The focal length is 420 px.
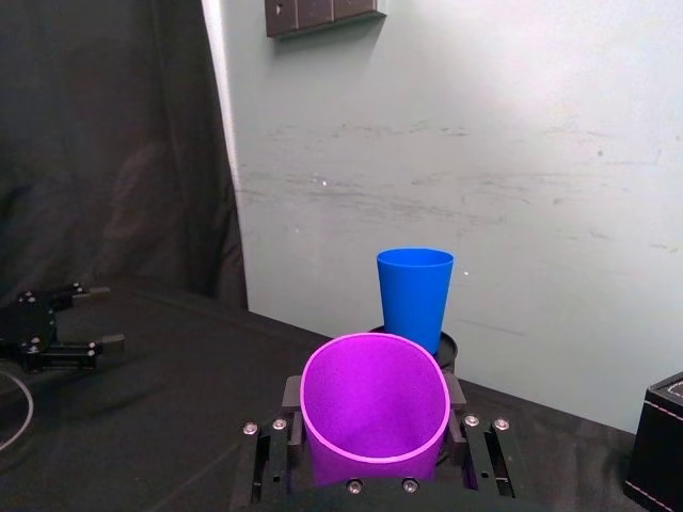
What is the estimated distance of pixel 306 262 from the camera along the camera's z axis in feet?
3.246

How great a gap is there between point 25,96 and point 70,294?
0.524 metres

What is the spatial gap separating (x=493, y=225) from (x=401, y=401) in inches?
23.09

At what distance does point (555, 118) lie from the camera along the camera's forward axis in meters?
0.605

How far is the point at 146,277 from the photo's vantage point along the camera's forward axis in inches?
34.51

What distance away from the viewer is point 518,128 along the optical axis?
0.639 metres

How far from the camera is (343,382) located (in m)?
0.168

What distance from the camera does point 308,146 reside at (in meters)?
0.906

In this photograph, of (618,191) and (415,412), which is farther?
(618,191)

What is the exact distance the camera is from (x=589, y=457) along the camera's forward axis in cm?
36.7

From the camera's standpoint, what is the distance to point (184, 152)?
0.951 m

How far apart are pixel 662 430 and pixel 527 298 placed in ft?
1.330

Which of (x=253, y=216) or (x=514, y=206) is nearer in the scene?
(x=514, y=206)

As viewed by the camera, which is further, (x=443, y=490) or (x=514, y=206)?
(x=514, y=206)

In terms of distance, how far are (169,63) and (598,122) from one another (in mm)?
820

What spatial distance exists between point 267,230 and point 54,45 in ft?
1.799

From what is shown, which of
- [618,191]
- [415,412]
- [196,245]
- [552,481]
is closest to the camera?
[415,412]

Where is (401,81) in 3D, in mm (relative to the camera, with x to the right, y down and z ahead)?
(107, -309, 738)

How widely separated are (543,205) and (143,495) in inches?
24.51

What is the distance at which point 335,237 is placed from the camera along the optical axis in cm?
91.7

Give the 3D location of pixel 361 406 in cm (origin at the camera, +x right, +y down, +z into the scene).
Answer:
(0.8, 6.2, 17.2)

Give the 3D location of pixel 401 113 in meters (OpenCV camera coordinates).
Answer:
(0.109, -0.257, 0.752)

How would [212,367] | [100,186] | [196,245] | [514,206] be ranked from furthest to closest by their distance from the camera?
[196,245] > [100,186] > [514,206] > [212,367]
